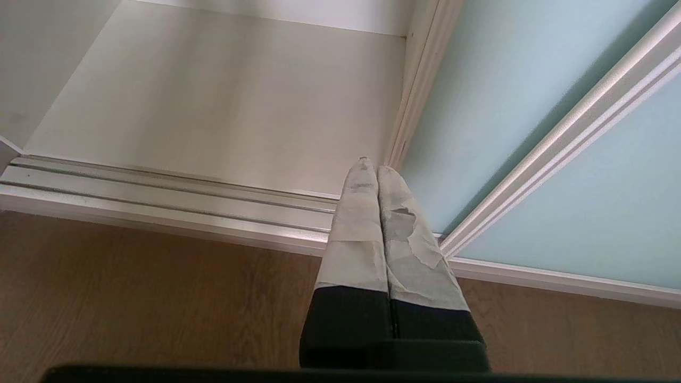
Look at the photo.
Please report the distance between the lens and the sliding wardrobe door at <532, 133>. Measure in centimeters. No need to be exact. 34
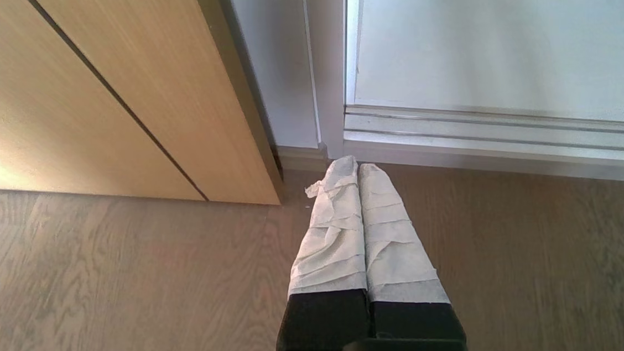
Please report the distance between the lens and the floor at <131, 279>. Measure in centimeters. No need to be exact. 67
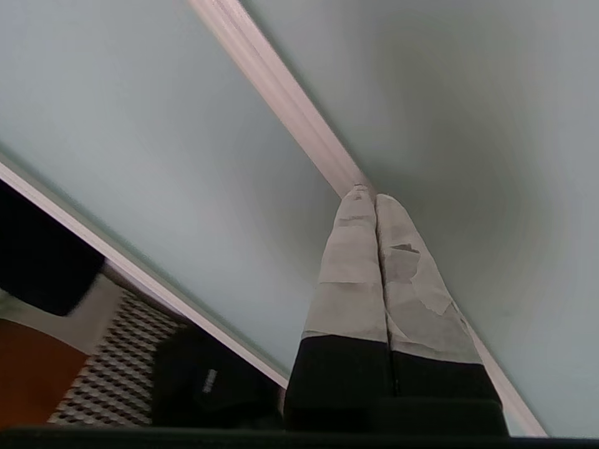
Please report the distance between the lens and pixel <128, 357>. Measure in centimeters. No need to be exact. 87
